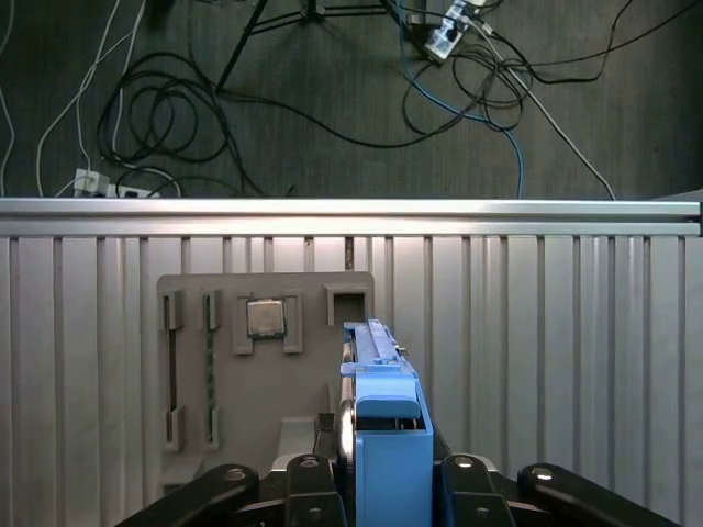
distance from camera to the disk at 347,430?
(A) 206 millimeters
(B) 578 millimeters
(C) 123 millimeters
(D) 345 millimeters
(C)

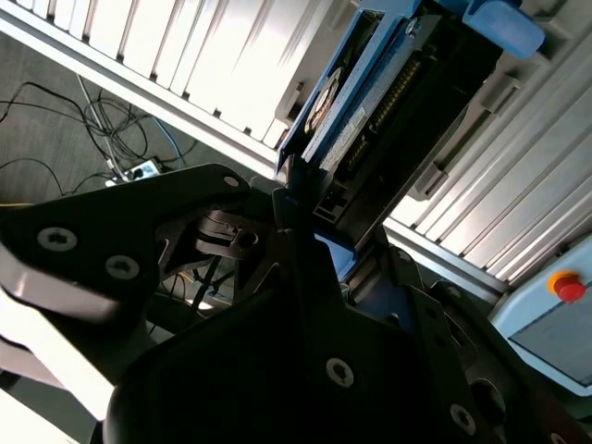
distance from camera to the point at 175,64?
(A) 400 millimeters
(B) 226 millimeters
(A)

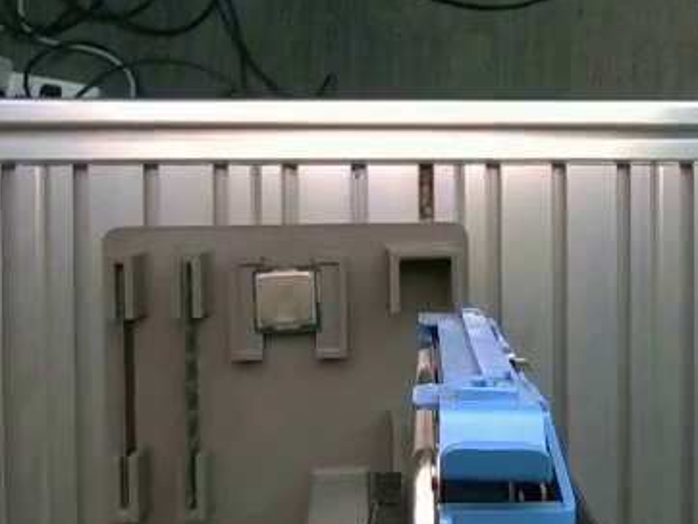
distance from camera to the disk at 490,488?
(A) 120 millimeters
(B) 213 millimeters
(A)

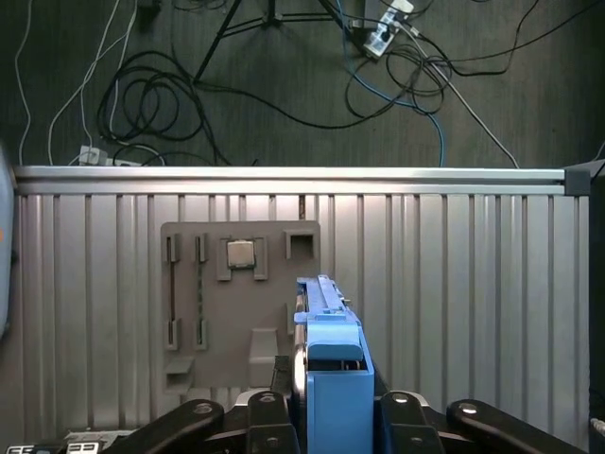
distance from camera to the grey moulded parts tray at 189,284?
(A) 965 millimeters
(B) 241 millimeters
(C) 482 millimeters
(C)

